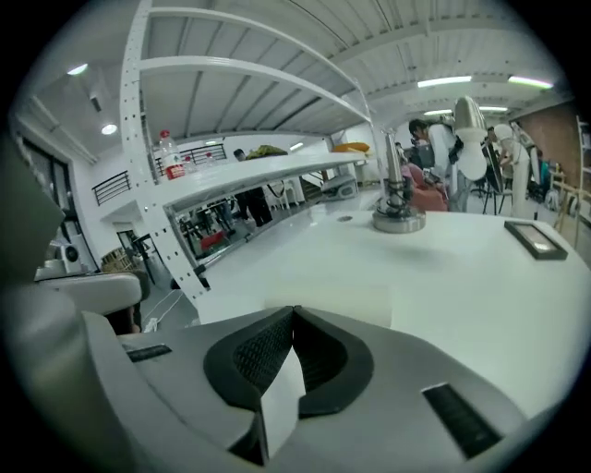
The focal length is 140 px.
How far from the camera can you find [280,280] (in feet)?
0.861

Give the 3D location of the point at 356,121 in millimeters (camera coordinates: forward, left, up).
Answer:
(1110, -609, 1164)

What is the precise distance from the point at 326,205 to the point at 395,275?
3.790 ft

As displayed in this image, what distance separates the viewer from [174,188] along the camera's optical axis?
23.8 cm

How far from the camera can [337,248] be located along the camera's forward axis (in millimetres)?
311

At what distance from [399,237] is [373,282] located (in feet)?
0.492

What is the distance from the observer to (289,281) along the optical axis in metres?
0.253

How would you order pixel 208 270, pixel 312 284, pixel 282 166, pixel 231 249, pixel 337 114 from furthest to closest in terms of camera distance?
1. pixel 337 114
2. pixel 231 249
3. pixel 208 270
4. pixel 282 166
5. pixel 312 284

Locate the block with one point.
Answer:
[329,301]

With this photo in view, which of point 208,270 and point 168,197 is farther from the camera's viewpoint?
point 208,270

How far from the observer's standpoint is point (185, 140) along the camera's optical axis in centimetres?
59.1

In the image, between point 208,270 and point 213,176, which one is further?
point 208,270

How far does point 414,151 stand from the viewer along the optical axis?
1850mm

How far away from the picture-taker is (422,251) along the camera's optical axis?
204 mm

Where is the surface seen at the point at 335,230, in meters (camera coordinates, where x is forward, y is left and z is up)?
(0.402, -0.115, 0.017)

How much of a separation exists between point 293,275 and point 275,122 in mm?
1124

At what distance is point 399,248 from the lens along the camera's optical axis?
0.238 meters

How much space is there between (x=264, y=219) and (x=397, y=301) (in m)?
2.439
